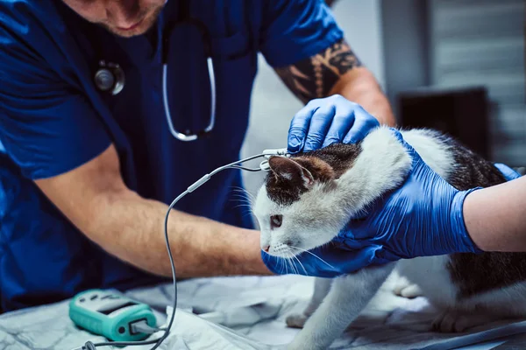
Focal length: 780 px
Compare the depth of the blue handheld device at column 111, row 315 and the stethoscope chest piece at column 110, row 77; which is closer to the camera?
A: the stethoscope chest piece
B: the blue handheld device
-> B: the blue handheld device
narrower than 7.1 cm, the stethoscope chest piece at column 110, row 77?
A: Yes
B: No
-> A: Yes
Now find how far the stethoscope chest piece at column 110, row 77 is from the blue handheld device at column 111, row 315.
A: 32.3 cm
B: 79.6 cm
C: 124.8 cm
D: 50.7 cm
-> A: 32.3 cm
